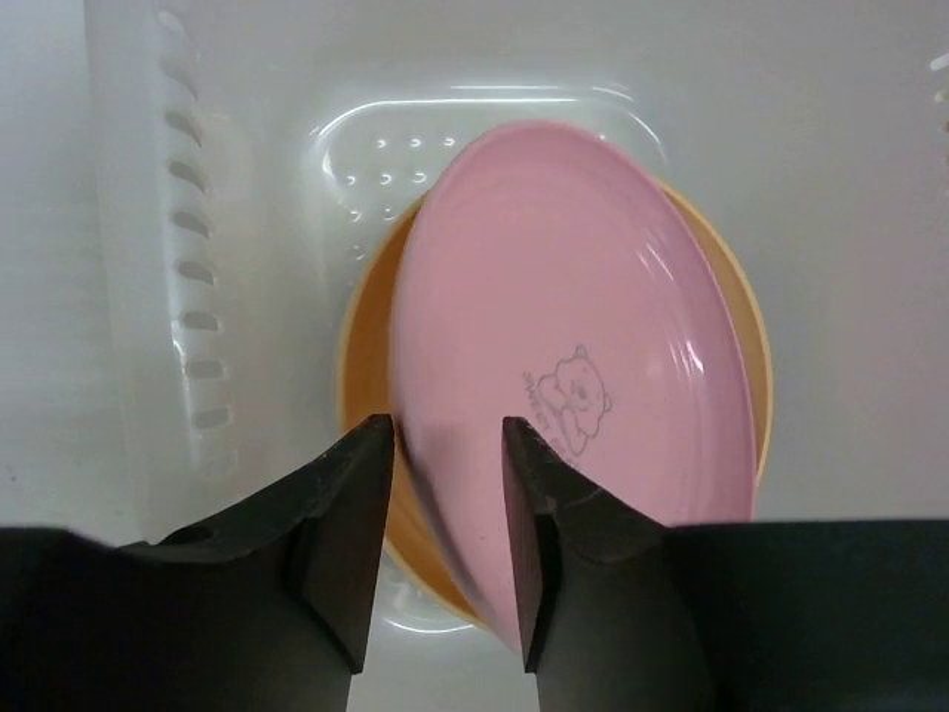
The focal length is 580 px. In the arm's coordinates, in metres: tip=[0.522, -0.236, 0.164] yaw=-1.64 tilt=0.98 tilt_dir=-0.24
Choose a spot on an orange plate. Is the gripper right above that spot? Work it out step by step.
Orange plate: at (362, 371)
Going straight down, the gripper lands at: (437, 424)
Offset right in the picture ≈ -0.020 m
Offset up in the picture ≈ 0.018 m
Picture right, in the arm's axes = (cos(yaw), sin(yaw)) = (cos(-1.64), sin(-1.64)) = (-0.069, -0.998)
Picture up, in the arm's axes = (-sin(yaw), cos(yaw)) = (0.998, -0.069)
Move = offset right * picture right + offset up * picture up = -0.020 * (-0.069, -0.998) + 0.018 * (0.998, -0.069) = (0.019, 0.019) m
Goal = tip + move = (0.522, -0.236) + (0.019, 0.019) = (0.541, -0.217) m
Length of the move = sqrt(0.019^2 + 0.019^2) = 0.027 m
Lined up (within 0.02 m)? 0.027 >= 0.02, so no
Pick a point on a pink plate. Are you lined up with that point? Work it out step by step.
Pink plate: at (579, 327)
Going straight down, the gripper lands at: (437, 424)
Offset right in the picture ≈ 0.062 m
Offset up in the picture ≈ 0.035 m
Picture right, in the arm's axes = (cos(yaw), sin(yaw)) = (cos(-1.64), sin(-1.64)) = (-0.069, -0.998)
Picture up, in the arm's axes = (-sin(yaw), cos(yaw)) = (0.998, -0.069)
Move = offset right * picture right + offset up * picture up = 0.062 * (-0.069, -0.998) + 0.035 * (0.998, -0.069) = (0.031, -0.064) m
Goal = tip + move = (0.522, -0.236) + (0.031, -0.064) = (0.553, -0.300) m
Length of the move = sqrt(0.031^2 + (-0.064)^2) = 0.071 m
Lined up (within 0.02 m)? 0.071 >= 0.02, so no
